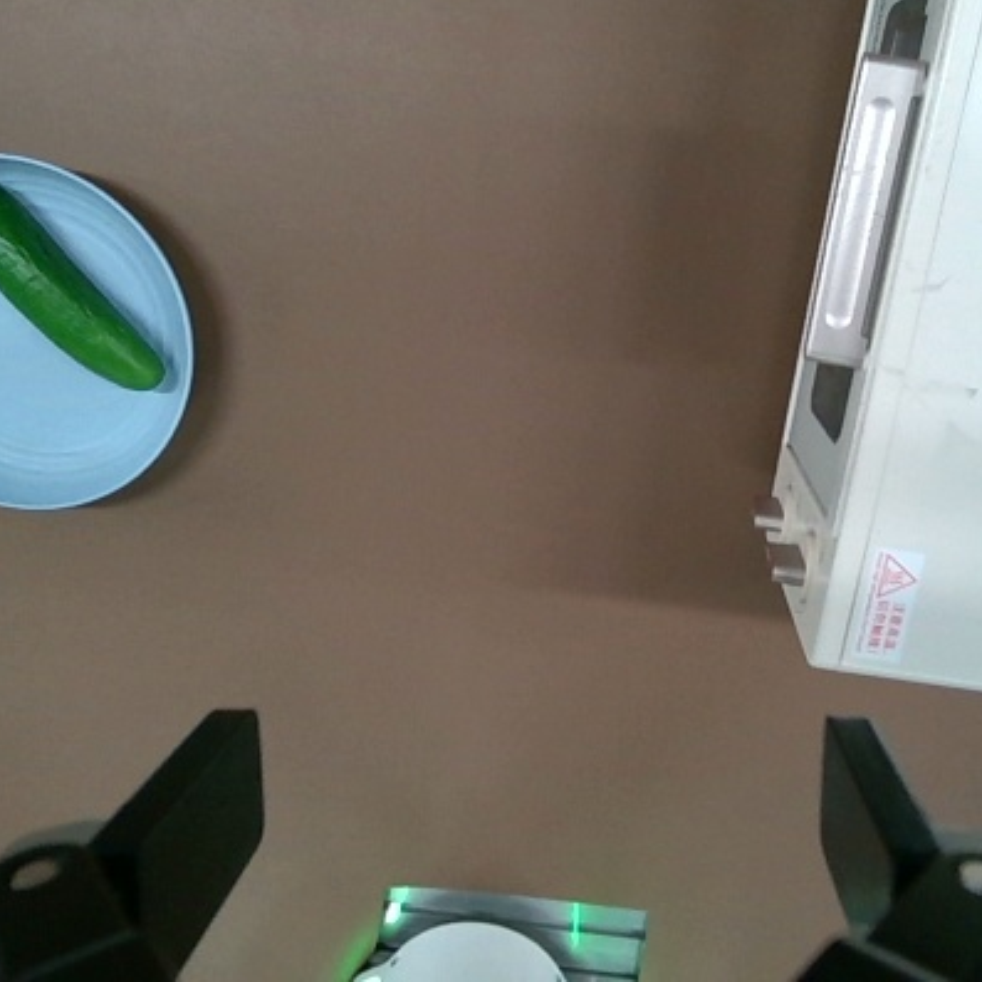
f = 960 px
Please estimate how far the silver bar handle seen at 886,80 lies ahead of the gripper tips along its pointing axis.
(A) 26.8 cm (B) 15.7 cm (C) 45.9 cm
(A)

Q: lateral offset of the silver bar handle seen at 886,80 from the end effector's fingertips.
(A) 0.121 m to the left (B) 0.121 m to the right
(B)

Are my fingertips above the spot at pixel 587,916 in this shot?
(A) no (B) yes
(B)

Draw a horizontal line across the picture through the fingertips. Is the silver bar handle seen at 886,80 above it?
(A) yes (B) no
(A)

